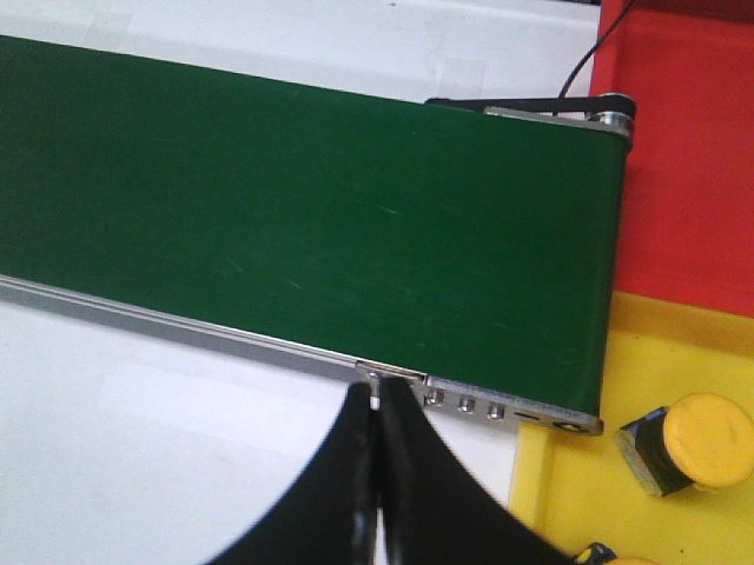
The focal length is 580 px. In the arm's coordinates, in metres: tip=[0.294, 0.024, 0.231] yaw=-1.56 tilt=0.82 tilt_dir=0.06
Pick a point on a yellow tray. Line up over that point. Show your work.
Yellow tray: at (577, 493)
Going straight down, the gripper lands at: (403, 495)
Error right in the image: about 0.090 m
Error up in the image: about 0.005 m
Image right, in the arm's axes = (cos(yaw), sin(yaw)) = (cos(-1.56), sin(-1.56)) = (0.011, -1.000)
Image up, in the arm's axes = (-sin(yaw), cos(yaw)) = (1.000, 0.011)
Move = error right * image right + error up * image up = 0.090 * (0.011, -1.000) + 0.005 * (1.000, 0.011) = (0.006, -0.090) m
Target = tip + move = (0.294, 0.024) + (0.006, -0.090) = (0.300, -0.066) m
Length of the move = sqrt(0.006^2 + (-0.090)^2) = 0.090 m
Lined up already (within 0.02 m)? 0.090 >= 0.02, so no
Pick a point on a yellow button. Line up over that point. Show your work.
Yellow button: at (708, 430)
Going straight down, the gripper lands at: (403, 495)
Error right in the image: about 0.127 m
Error up in the image: about 0.023 m
Image right, in the arm's axes = (cos(yaw), sin(yaw)) = (cos(-1.56), sin(-1.56)) = (0.011, -1.000)
Image up, in the arm's axes = (-sin(yaw), cos(yaw)) = (1.000, 0.011)
Move = error right * image right + error up * image up = 0.127 * (0.011, -1.000) + 0.023 * (1.000, 0.011) = (0.024, -0.127) m
Target = tip + move = (0.294, 0.024) + (0.024, -0.127) = (0.318, -0.103) m
Length of the move = sqrt(0.024^2 + (-0.127)^2) = 0.129 m
Lined up already (within 0.02 m)? 0.129 >= 0.02, so no
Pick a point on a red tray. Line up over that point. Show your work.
Red tray: at (679, 55)
Going straight down, the gripper lands at: (403, 495)
Error right in the image: about 0.200 m
Error up in the image: about 0.289 m
Image right, in the arm's axes = (cos(yaw), sin(yaw)) = (cos(-1.56), sin(-1.56)) = (0.011, -1.000)
Image up, in the arm's axes = (-sin(yaw), cos(yaw)) = (1.000, 0.011)
Move = error right * image right + error up * image up = 0.200 * (0.011, -1.000) + 0.289 * (1.000, 0.011) = (0.291, -0.197) m
Target = tip + move = (0.294, 0.024) + (0.291, -0.197) = (0.585, -0.173) m
Length of the move = sqrt(0.291^2 + (-0.197)^2) = 0.351 m
Lined up already (within 0.02 m)? 0.351 >= 0.02, so no
